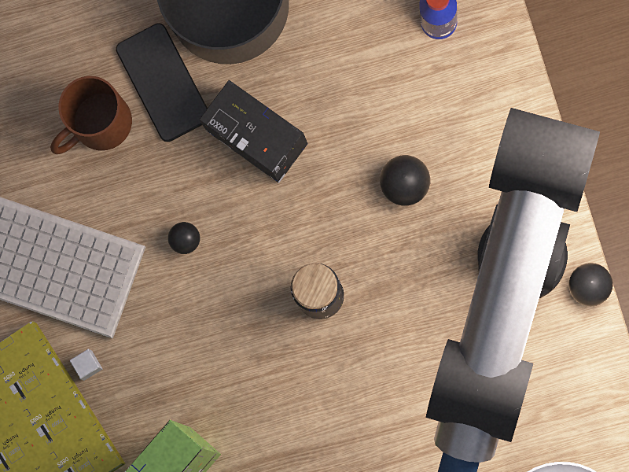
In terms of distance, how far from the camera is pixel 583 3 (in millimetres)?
3474

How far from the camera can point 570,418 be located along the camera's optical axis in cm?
262.3

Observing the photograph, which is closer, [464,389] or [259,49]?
[464,389]

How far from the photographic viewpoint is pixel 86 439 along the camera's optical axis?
8.650ft

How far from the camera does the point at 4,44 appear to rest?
275.3cm

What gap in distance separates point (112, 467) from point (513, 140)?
82.3 centimetres

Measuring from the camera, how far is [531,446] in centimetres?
262.2

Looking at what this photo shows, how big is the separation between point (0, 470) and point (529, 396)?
0.698 meters

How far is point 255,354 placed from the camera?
8.747 ft

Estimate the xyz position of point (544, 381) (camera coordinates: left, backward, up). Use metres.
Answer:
(-0.300, -2.633, -0.190)

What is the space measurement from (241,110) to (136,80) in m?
0.177

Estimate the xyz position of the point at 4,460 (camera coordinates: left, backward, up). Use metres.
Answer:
(0.406, -2.641, -0.294)

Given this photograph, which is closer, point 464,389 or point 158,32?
point 464,389

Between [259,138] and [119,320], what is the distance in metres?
0.310

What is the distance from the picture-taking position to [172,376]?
8.760 feet

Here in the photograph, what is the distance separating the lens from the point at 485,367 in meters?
2.153

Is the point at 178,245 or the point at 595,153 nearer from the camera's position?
the point at 178,245
